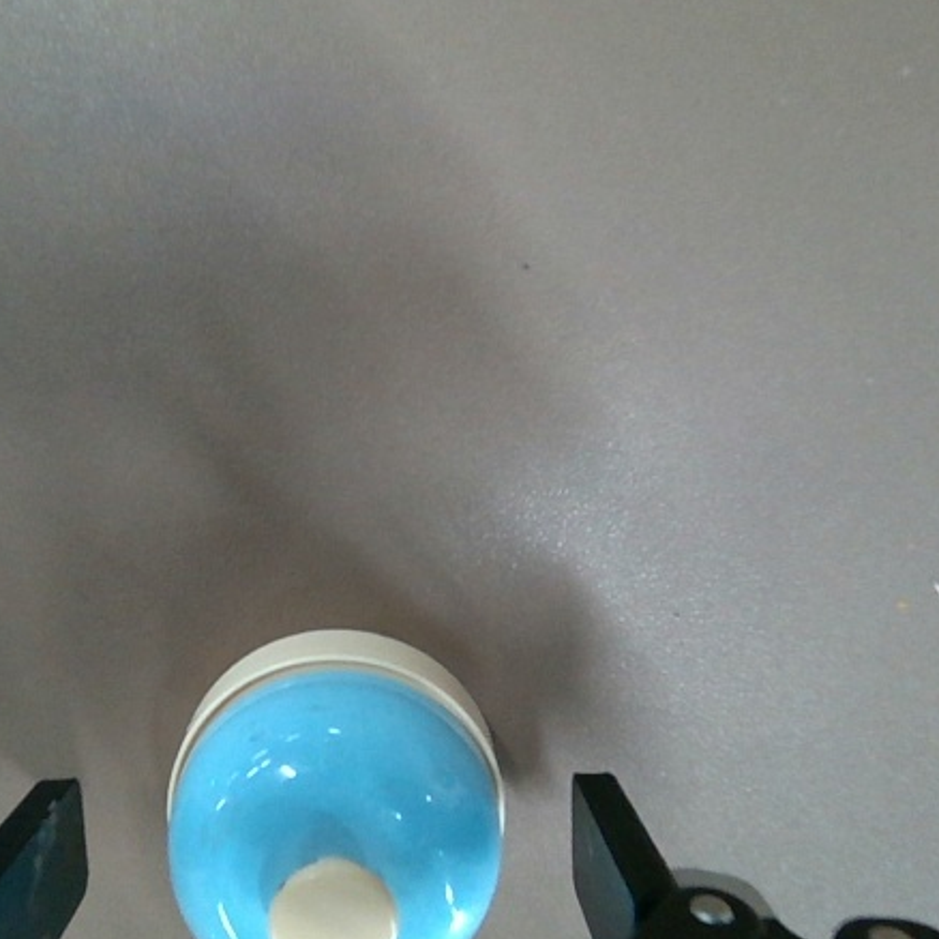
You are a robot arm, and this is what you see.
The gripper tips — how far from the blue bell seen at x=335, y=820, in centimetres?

4.4 centimetres

